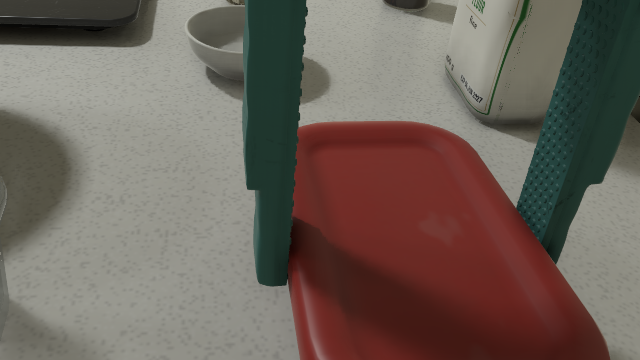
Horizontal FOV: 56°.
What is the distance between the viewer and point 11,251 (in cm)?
28.2

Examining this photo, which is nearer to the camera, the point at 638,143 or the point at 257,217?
the point at 257,217

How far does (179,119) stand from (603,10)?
0.860 feet

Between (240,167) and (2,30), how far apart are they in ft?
0.815

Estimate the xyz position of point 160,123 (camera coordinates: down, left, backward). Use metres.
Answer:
(-0.035, 0.100, -0.379)

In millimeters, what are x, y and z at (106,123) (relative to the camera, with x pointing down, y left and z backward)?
(-35, 131, -374)

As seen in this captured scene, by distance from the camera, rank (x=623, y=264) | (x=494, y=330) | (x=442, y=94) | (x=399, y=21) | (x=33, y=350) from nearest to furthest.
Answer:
(x=494, y=330) → (x=33, y=350) → (x=623, y=264) → (x=442, y=94) → (x=399, y=21)

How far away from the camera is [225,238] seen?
302 mm

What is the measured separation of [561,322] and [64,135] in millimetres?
290

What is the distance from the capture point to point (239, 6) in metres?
0.465

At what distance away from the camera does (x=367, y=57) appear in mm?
483

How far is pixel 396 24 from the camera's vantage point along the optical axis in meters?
0.543

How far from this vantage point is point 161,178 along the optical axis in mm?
335

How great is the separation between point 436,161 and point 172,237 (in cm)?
13.3

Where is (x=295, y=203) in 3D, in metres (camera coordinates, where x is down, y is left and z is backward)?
(0.009, 0.010, -0.242)

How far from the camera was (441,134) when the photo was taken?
0.298m

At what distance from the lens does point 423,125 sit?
30.5 centimetres

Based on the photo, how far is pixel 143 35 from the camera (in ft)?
1.565

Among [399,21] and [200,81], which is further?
[399,21]

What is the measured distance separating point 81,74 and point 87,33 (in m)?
0.068

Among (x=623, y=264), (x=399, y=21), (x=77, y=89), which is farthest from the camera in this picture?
(x=399, y=21)

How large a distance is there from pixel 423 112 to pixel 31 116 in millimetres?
254

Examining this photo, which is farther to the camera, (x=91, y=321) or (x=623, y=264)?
(x=623, y=264)
